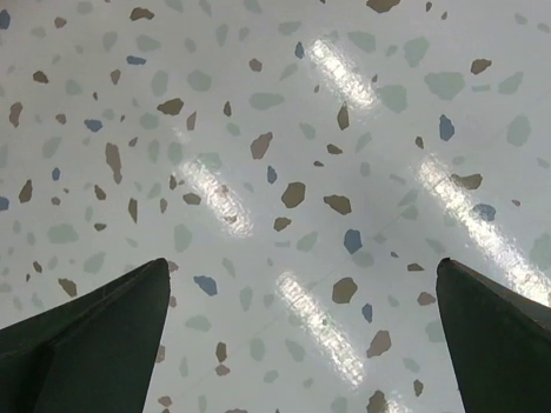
distance camera to the surface at (50, 113)	36.8 cm
larger camera distance the surface at (402, 191) or the surface at (123, 215)	The surface at (123, 215)
depth order the surface at (15, 251) vs the surface at (545, 124) - farther	The surface at (15, 251)
the surface at (258, 47) z-depth	31.9 cm
